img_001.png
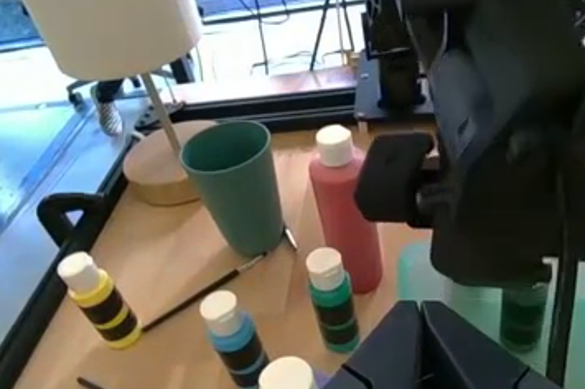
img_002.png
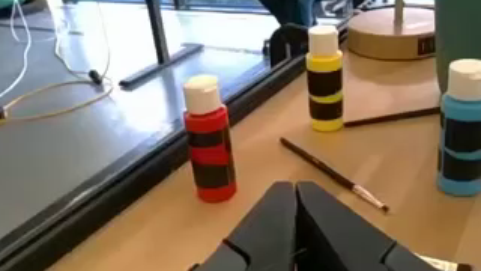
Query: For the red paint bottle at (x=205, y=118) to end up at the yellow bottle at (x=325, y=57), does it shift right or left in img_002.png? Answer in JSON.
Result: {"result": "right"}
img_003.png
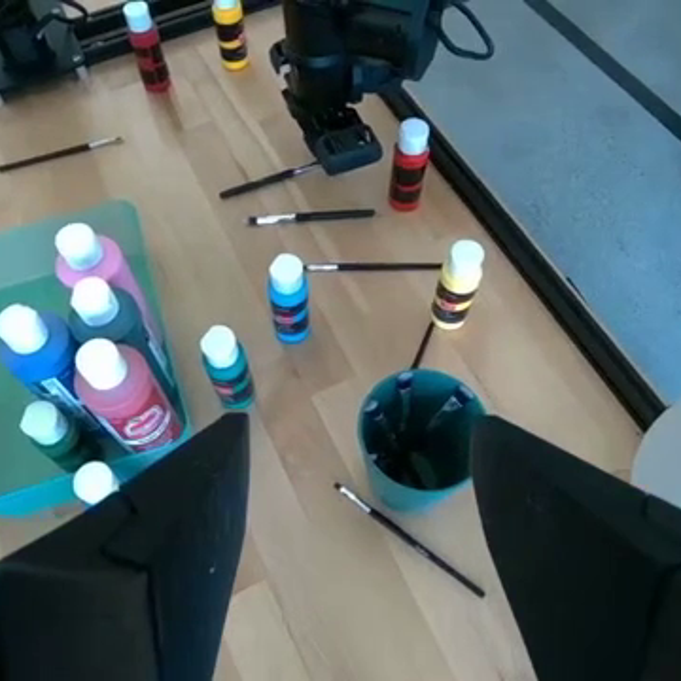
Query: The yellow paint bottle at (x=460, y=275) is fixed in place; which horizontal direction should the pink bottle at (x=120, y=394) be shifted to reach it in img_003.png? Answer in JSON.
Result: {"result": "right"}
